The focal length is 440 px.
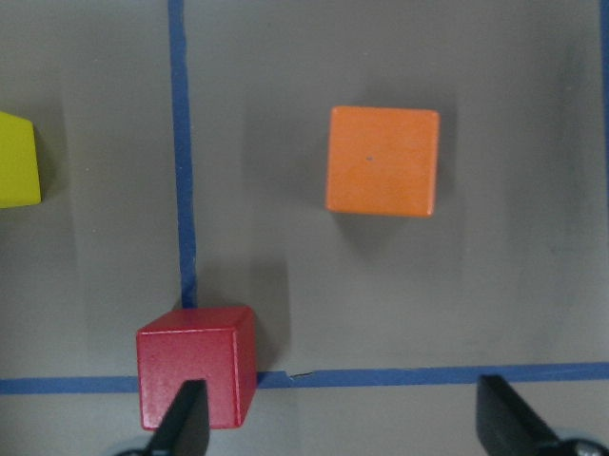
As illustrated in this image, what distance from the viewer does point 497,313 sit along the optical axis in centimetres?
24.9

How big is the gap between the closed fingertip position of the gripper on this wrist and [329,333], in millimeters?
95

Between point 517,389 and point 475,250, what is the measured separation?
0.271 feet

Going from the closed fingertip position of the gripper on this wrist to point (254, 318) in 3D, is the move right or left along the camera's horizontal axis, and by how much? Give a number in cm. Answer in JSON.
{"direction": "left", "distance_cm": 4.2}

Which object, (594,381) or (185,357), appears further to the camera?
(594,381)

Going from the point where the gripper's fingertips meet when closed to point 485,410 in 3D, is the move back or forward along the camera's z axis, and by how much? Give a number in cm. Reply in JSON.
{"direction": "back", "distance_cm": 2.2}

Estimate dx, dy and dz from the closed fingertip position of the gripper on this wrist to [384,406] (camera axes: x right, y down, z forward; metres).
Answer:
(0.033, 0.045, 0.094)

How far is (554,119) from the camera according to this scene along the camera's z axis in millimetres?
245

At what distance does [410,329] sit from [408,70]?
0.479 feet

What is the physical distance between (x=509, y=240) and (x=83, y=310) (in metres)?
0.250

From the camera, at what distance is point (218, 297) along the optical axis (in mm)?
258

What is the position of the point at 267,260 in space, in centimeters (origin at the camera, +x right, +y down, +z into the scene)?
(-2.2, 1.9, 25.6)

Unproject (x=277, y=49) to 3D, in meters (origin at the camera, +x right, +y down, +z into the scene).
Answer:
(-0.017, -0.102, 0.252)

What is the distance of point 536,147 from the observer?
245 millimetres

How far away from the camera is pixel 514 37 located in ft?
0.802

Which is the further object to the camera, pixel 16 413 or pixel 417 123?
pixel 16 413

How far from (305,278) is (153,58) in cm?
15.5

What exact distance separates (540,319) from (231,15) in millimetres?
245

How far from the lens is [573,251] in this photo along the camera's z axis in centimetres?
24.6

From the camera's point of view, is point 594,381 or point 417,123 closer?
point 417,123

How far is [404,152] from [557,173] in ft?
0.341

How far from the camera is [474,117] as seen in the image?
0.247 m

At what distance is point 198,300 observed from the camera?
0.259 meters

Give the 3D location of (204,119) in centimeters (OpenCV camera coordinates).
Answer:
(-5.9, -6.3, 25.5)

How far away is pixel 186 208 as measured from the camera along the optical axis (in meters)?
0.257
